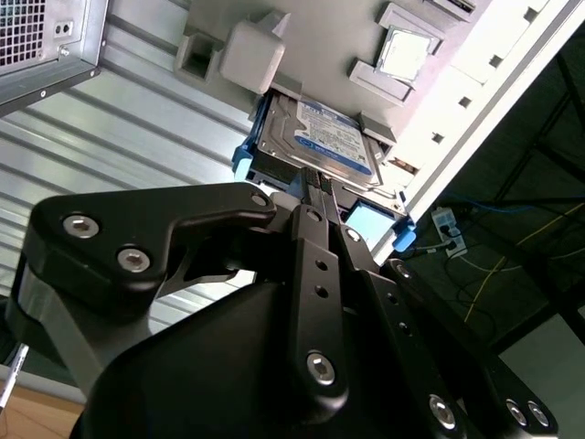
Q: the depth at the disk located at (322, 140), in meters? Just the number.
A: 0.255
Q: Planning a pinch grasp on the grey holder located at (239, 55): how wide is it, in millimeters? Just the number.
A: 29
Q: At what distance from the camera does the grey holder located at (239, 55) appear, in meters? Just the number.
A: 0.186
